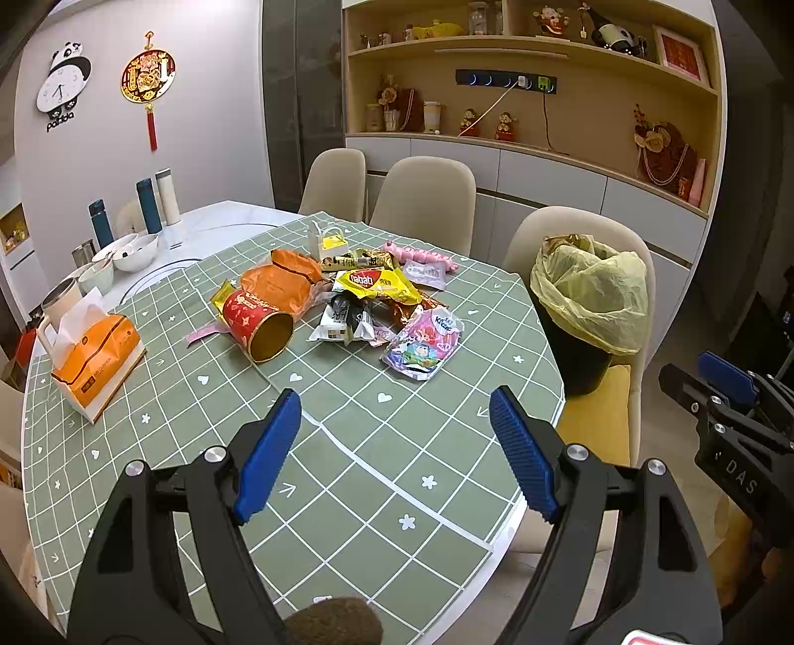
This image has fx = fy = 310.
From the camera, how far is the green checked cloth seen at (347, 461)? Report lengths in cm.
It's 25.7cm away.

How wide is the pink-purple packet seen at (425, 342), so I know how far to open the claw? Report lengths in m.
About 0.063m across.

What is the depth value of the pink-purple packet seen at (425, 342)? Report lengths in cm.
Looks like 37.6cm.

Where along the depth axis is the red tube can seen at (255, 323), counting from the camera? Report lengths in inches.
The camera is 12.7in from the red tube can seen at (255, 323).

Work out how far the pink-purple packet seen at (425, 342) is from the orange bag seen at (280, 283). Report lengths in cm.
About 24.2cm apart.

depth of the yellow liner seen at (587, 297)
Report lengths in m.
Close to 0.407m.

